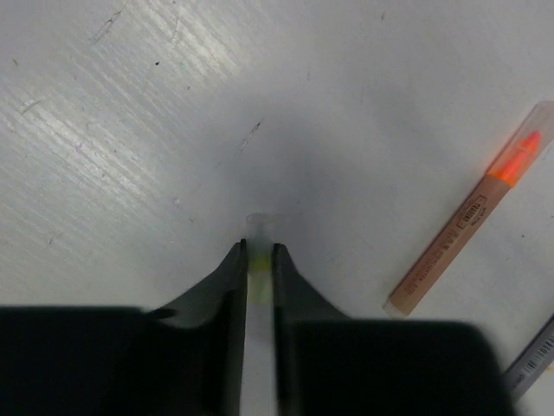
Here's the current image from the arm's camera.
[request] Distance of the spot at pixel (457,214) from camera < 35 centimetres?
[reply] Yes
[request] depth from camera for the orange-red pen at (472,221)
[reply] ~15.5 centimetres
[request] From where the camera is, is the cream-yellow cap at (260,227) the more distant one compared to the dark purple-grey pen at (530,368)?
[reply] No
[request] Distance, the dark purple-grey pen at (530,368) to the spot at pixel (256,270)?
[reply] ~17.3 centimetres
[request] Estimate the camera's range to the spot at pixel (497,225).
[reply] ~16.7 centimetres
